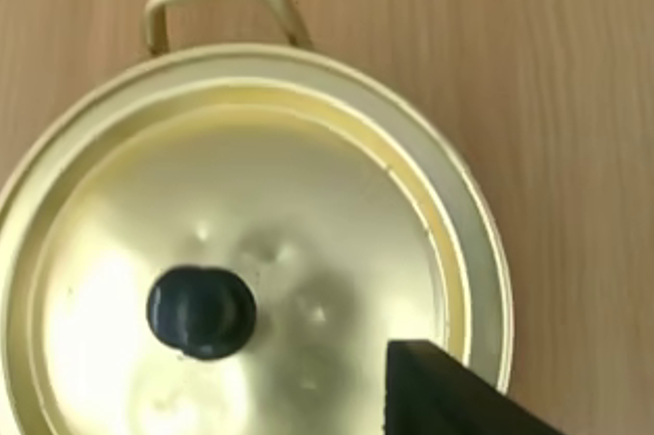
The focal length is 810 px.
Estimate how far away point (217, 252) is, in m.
0.25
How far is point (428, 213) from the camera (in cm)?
24.0
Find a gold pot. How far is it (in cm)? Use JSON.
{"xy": [180, 421], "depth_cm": 23.9}
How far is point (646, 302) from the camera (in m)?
0.28
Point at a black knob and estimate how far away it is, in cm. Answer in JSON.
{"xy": [198, 306], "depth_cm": 22.0}
